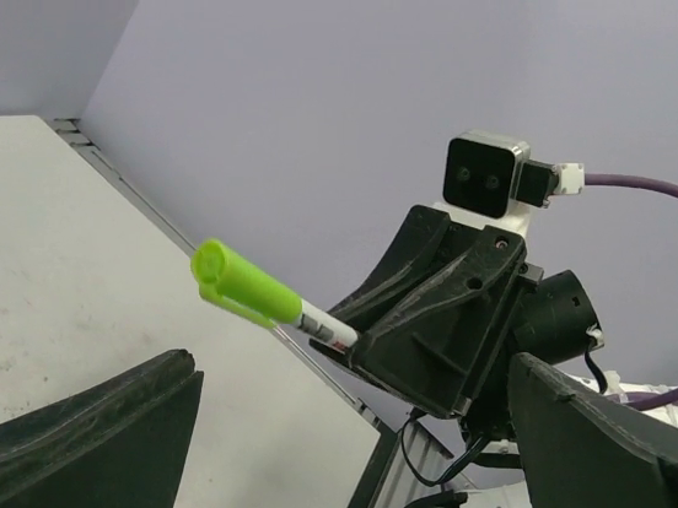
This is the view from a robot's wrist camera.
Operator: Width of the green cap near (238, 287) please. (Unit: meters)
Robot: approximately 0.014 meters
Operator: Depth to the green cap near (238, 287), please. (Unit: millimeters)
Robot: approximately 136 millimeters
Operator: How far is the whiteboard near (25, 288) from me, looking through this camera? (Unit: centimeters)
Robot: approximately 56.6 centimeters
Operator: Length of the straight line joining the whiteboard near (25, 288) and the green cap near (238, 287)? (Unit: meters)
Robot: approximately 0.545 meters
